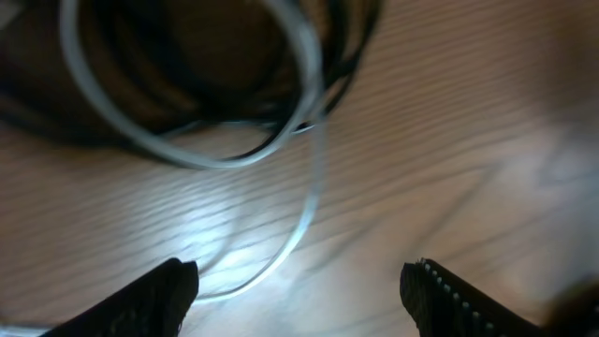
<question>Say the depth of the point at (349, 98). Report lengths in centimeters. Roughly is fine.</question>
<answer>16 cm</answer>
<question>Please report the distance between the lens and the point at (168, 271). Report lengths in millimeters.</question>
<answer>86 mm</answer>
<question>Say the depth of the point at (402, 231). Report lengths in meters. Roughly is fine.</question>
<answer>0.20 m</answer>
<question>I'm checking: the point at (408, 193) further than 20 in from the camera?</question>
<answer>No</answer>
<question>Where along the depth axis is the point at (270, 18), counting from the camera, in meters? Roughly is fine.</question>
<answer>0.14 m</answer>
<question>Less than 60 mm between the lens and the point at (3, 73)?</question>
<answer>No</answer>
